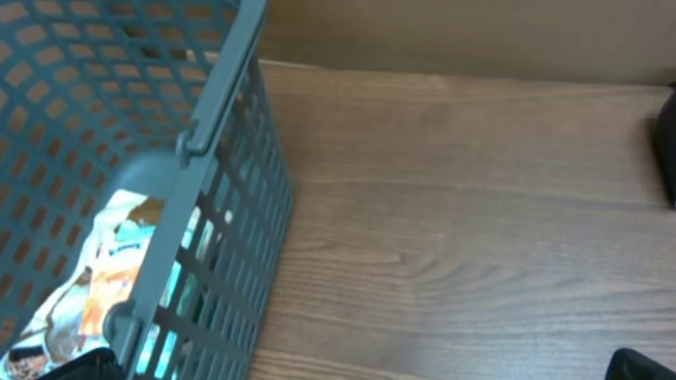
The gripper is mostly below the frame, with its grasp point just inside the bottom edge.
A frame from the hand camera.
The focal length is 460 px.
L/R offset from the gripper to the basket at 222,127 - Left: 74 millimetres
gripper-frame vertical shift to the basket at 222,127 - Up: 4 millimetres
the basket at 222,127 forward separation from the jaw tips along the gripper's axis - 179 millimetres
